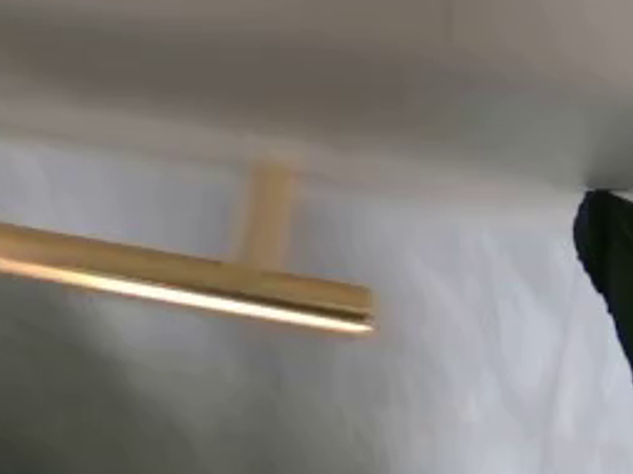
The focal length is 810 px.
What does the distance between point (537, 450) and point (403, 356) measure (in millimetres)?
121

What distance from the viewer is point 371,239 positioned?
0.617 metres

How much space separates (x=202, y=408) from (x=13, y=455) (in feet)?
0.487

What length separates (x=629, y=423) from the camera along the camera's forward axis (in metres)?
0.635

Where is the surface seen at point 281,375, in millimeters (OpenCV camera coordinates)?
(-27, 103, 607)

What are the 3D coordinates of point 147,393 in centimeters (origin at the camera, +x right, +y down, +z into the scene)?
(-12.6, 11.6, 59.8)

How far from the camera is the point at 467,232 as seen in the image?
627mm

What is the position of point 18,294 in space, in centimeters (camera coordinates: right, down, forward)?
(-22.3, 4.2, 58.8)

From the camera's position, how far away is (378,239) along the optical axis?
61.8cm

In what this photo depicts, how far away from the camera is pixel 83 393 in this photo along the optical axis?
23.38 inches

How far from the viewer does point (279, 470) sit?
0.610 metres

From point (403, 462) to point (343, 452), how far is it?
0.044 meters

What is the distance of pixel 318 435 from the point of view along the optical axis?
24.01 inches

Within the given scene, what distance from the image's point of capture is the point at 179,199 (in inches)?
23.65

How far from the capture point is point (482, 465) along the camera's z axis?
0.620 metres
